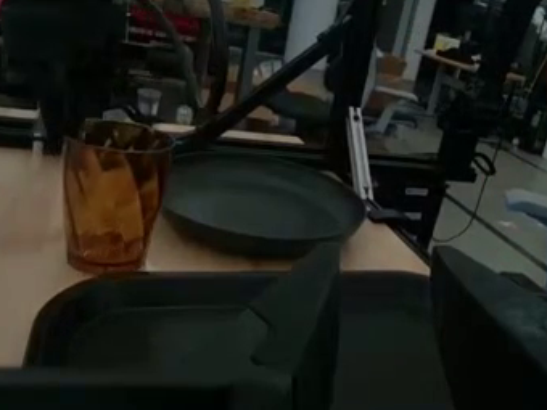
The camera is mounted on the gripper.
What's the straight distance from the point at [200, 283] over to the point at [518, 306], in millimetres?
390 millimetres
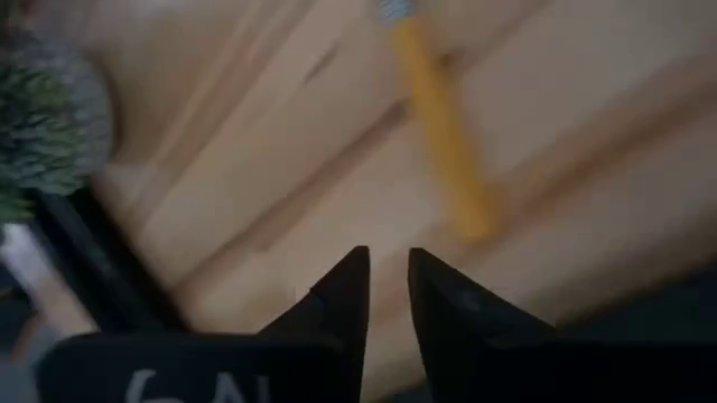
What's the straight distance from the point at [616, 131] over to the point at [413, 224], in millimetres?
92 millimetres
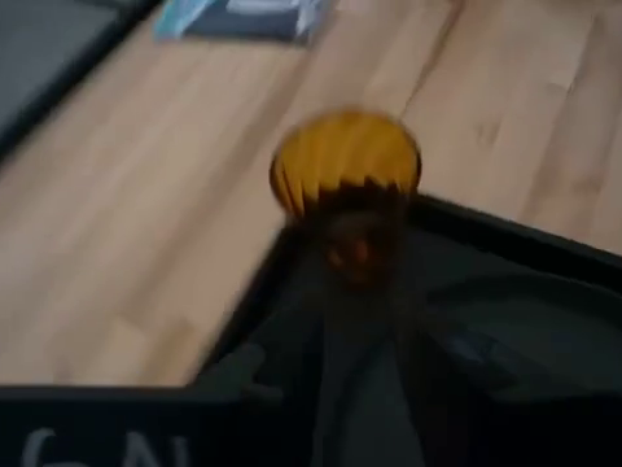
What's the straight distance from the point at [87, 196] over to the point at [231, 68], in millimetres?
212 millimetres
